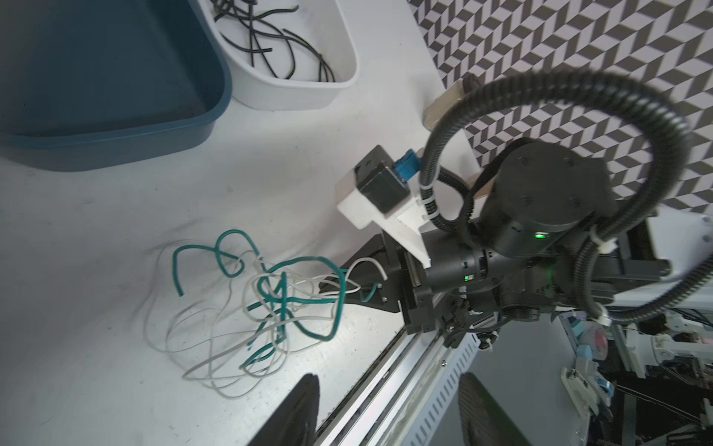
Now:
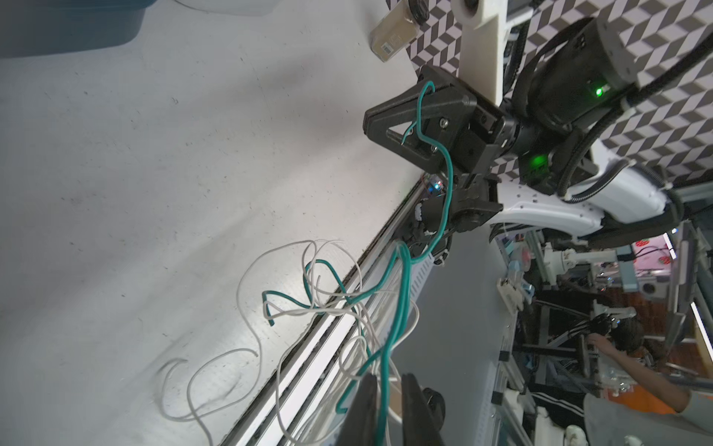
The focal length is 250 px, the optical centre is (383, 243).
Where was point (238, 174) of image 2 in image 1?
[276, 256]
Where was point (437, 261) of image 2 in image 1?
[483, 345]
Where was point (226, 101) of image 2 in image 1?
[276, 186]
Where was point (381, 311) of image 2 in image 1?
[414, 412]
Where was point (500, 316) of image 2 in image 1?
[566, 416]
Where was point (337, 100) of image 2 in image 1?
hidden
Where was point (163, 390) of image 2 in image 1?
out of view
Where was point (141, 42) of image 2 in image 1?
[212, 144]
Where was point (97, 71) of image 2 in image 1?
[171, 172]
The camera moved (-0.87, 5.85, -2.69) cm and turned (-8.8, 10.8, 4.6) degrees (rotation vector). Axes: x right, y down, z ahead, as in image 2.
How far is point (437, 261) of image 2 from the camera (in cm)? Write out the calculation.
In image 1: (483, 345)
Lens distortion: small, but non-square pixels can throw off triangulation
Depth by eye ≈ 53.9 cm
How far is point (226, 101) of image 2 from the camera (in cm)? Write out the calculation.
In image 1: (276, 186)
Lens distortion: small, but non-square pixels can throw off triangulation
Depth by eye ≈ 29.0 cm
